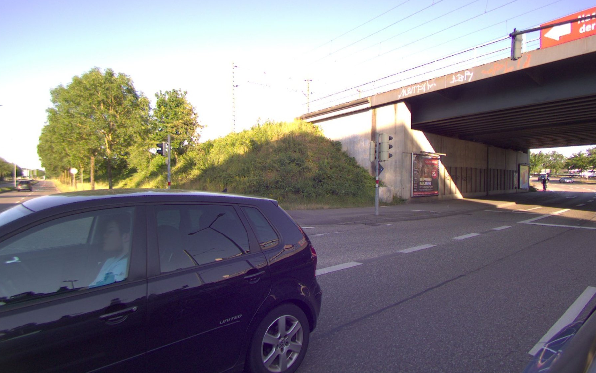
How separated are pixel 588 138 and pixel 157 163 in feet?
163

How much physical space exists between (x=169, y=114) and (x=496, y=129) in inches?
1342

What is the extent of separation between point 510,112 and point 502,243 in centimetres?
1397

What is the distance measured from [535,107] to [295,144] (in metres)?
14.1

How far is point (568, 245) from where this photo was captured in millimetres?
8077

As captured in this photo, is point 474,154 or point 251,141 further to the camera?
point 474,154

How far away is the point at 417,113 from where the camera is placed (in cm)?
2188

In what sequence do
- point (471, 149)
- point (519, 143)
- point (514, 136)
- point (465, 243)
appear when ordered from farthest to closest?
point (519, 143) → point (514, 136) → point (471, 149) → point (465, 243)

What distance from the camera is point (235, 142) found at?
28667mm

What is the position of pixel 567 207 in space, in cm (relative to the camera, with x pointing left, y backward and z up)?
(-1555, -1944, -115)

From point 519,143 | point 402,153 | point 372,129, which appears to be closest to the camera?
point 402,153

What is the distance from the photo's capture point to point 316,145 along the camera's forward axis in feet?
79.6

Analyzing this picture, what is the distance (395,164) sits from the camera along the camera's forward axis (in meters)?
21.0

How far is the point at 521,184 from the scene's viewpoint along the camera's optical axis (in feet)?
124

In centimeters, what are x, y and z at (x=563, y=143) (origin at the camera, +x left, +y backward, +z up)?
(-2889, -3672, 445)

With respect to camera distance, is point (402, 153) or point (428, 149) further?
point (428, 149)

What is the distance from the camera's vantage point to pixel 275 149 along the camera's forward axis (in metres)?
23.2

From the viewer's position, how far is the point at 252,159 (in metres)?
22.4

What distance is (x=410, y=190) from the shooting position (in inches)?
826

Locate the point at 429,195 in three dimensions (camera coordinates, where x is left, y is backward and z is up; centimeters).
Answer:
(-900, -2276, -59)

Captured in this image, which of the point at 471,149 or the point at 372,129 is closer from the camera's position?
the point at 372,129

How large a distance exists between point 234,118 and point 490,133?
26639mm

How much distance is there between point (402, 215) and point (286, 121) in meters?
14.9
